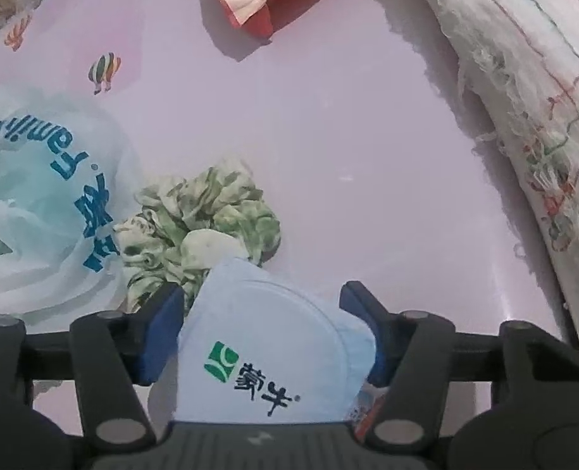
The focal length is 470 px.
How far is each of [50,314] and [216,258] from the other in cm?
10.4

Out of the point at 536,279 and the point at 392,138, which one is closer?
the point at 536,279

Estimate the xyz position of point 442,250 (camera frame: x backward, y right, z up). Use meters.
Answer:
(-0.179, 0.060, -0.007)

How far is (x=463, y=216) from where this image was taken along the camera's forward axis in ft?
0.59

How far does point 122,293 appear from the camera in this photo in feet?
0.79

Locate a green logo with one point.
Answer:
(221,362)

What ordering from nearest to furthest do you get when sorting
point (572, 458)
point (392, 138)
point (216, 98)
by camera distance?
point (572, 458), point (392, 138), point (216, 98)

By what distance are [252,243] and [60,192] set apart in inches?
4.29

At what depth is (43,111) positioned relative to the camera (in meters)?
0.26

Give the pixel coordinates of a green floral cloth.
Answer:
(202, 227)

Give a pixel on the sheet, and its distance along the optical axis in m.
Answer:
(317,81), 0.244 m

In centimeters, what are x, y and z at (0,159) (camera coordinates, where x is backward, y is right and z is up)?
(-23.2, -16.5, 4.0)

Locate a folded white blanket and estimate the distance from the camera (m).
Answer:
(569,49), 0.126 m

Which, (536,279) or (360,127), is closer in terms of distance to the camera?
(536,279)

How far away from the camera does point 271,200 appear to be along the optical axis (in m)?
0.23

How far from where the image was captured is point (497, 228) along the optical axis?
16.9 centimetres

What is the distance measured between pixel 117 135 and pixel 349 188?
0.15 m

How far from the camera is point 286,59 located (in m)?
0.26

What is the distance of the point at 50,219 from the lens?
22.1cm

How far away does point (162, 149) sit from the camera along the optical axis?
0.949 feet

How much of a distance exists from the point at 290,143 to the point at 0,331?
18.0 centimetres
